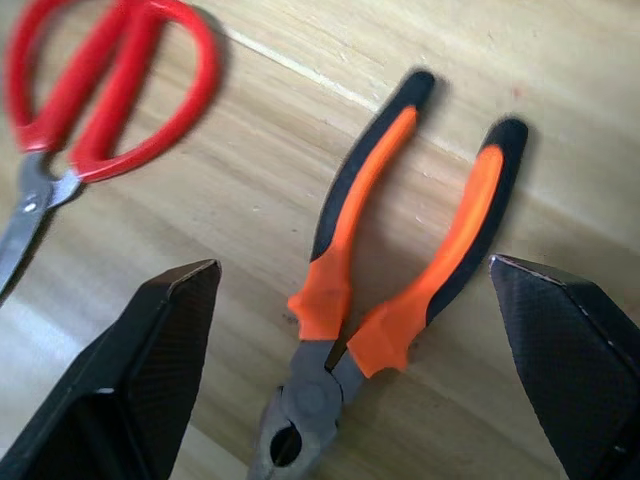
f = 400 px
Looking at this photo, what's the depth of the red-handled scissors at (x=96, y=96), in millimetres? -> 158
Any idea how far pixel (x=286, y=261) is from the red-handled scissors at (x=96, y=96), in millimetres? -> 104
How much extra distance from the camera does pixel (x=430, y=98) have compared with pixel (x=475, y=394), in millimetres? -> 21
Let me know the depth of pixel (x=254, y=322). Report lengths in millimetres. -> 138
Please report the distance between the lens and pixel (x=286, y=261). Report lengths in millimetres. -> 141
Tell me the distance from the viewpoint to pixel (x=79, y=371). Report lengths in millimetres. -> 60
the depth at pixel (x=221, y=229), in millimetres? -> 146
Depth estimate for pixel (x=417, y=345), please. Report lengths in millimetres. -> 130
